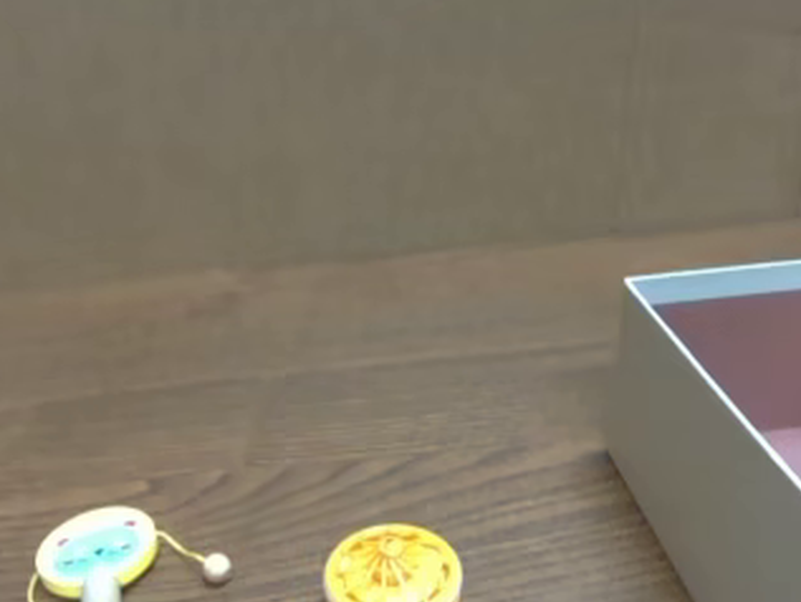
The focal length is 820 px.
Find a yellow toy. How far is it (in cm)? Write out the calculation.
Location: (392, 590)
Edge pixels: (324, 595), (461, 595)
Apparent span = 461 - 324 = 137 px
True span ~ 4.9 cm
Distance from the camera = focal length * true span / apparent span = 820 * 4.9 / 137 = 29.3 cm
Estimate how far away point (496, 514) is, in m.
0.363
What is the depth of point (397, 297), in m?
0.558
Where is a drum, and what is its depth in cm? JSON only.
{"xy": [94, 562], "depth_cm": 33.7}
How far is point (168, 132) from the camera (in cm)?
56.7
